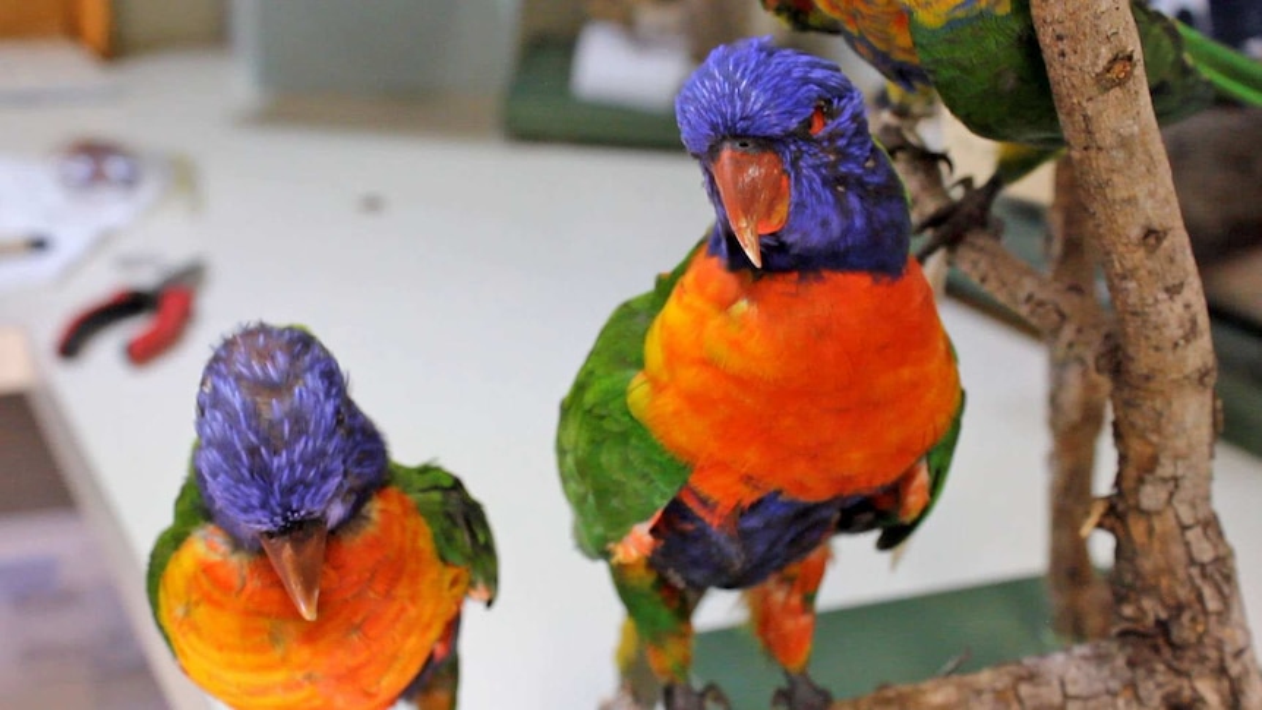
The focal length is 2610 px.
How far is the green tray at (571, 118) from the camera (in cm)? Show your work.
Edge pixels: (503, 105), (674, 117)
Real size across the line of sight ~ 10.3 cm
Size in pixels = sqrt((674 - 503)**2 + (117 - 105)**2) = 171 px
Depth = focal length * real size / size in pixels = 2610 * 10.3 / 171 = 157.2 cm
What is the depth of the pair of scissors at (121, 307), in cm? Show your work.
Edge pixels: (56, 353), (194, 300)
Real size across the line of sight ~ 5.5 cm
Size in pixels = sqrt((194 - 56)**2 + (353 - 300)**2) = 148 px
Depth = focal length * real size / size in pixels = 2610 * 5.5 / 148 = 97.0 cm
